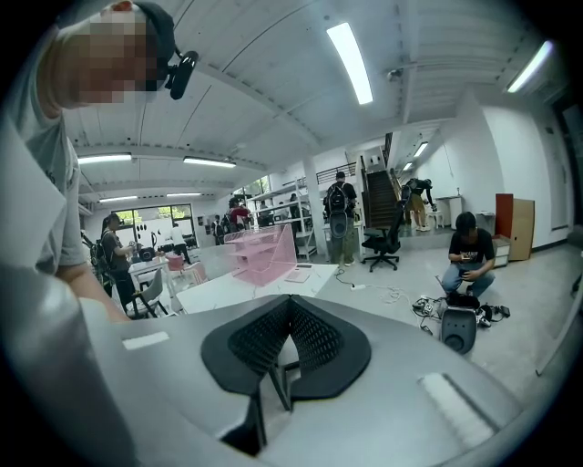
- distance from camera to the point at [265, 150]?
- approximately 3.3 meters
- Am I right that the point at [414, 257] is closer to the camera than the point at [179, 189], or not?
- yes
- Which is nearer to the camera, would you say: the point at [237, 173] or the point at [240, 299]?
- the point at [240, 299]
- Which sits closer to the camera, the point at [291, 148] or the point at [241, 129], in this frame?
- the point at [241, 129]
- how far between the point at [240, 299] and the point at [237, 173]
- approximately 4.8 meters
